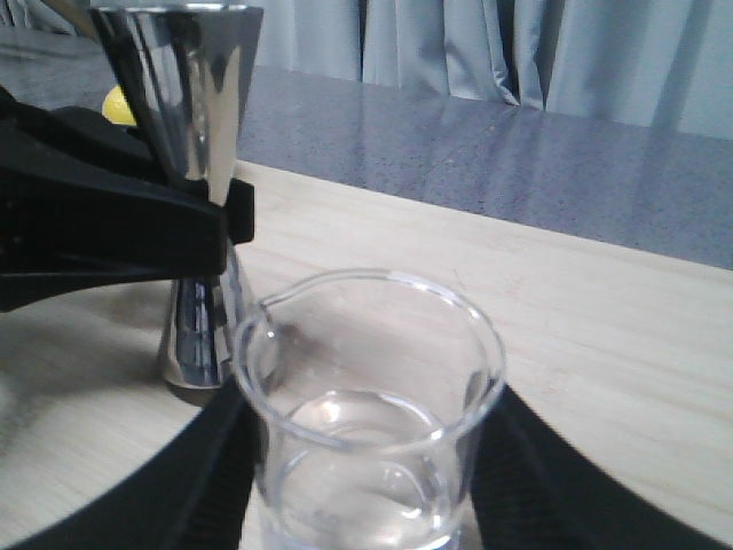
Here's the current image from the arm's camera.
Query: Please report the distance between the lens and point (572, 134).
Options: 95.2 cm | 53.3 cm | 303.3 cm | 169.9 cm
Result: 53.3 cm
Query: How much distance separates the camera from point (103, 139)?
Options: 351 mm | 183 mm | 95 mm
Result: 183 mm
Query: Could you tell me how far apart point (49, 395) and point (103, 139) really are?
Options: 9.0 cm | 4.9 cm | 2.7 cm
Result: 9.0 cm
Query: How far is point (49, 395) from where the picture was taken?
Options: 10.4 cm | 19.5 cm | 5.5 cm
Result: 19.5 cm
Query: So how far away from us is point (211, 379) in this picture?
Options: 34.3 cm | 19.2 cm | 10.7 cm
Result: 19.2 cm
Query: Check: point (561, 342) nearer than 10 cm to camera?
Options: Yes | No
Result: No
